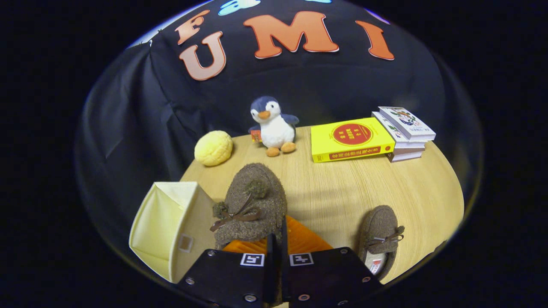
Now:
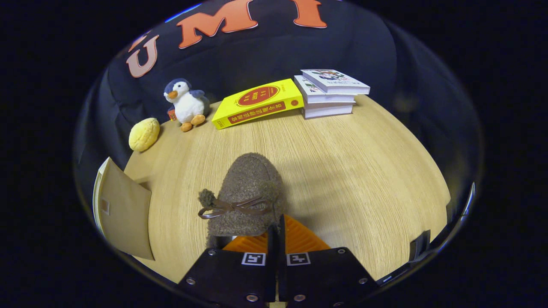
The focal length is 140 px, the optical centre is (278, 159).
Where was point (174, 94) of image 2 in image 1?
[266, 115]
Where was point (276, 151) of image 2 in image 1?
[377, 191]
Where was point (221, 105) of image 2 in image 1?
[313, 135]
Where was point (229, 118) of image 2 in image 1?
[330, 154]
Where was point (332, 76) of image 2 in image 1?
[408, 119]
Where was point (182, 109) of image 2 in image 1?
[274, 133]
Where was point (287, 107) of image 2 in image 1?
[381, 151]
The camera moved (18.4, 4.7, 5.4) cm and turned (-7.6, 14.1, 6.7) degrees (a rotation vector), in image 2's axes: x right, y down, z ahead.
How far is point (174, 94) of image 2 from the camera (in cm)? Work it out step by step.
In image 1: (266, 115)
Lens distortion: too large to triangulate
Depth by eye: about 32.1 cm
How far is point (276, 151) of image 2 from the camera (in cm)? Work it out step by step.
In image 1: (377, 191)
Lens distortion: too large to triangulate
Depth by eye: about 29.4 cm
